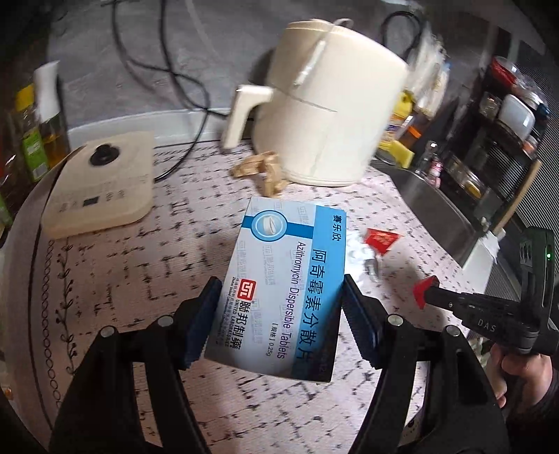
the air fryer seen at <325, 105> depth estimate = 249 mm
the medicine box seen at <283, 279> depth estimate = 111 mm
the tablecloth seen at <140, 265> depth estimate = 187 mm
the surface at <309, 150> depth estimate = 298 mm
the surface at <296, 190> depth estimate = 341 mm
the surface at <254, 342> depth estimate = 95 mm
